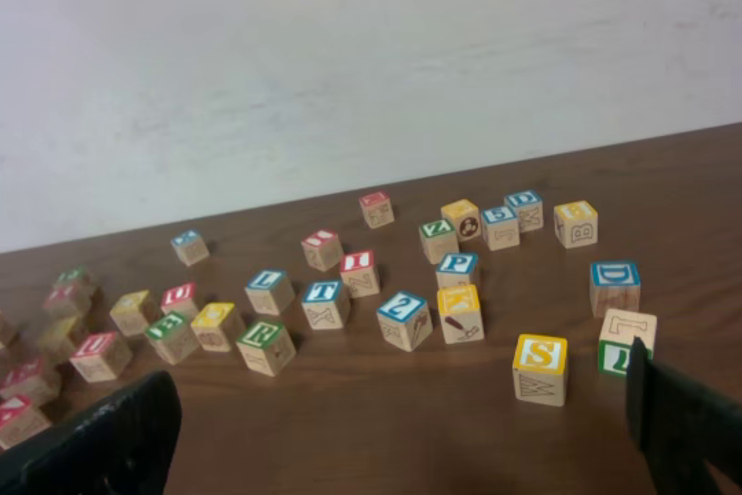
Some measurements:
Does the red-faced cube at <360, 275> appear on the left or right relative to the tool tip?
left
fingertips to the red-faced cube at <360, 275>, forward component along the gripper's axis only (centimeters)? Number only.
28.4
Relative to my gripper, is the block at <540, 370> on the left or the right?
right
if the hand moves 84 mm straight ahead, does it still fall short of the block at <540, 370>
Yes
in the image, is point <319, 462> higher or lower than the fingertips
Lower
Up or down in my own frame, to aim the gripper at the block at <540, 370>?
down
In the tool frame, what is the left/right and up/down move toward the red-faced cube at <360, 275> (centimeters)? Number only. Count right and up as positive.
(-3.5, -12.1)
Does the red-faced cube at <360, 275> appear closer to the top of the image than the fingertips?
Yes
